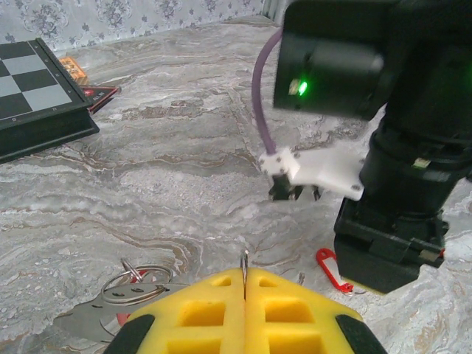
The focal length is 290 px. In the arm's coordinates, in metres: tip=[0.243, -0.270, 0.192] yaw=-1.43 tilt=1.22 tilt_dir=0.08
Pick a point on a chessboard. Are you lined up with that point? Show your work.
Chessboard: at (45, 114)
Going straight down, the gripper lands: below the image
Error right in the image ≈ -0.199 m
Error up in the image ≈ 0.227 m
Image right, in the arm's axes = (cos(yaw), sin(yaw)) = (cos(-1.43), sin(-1.43)) = (0.140, -0.990)
Image up, in the arm's axes = (-sin(yaw), cos(yaw)) = (0.990, 0.140)
Move = error right × image right + error up × image up = -0.199 × (0.140, -0.990) + 0.227 × (0.990, 0.140) = (0.197, 0.229) m
Target = tip + move = (0.243, -0.270) + (0.197, 0.229) = (0.440, -0.041) m
Distance to move = √(0.197² + 0.229²) = 0.302 m
Lined up (within 0.02 m)? 0.302 ≥ 0.02, so no
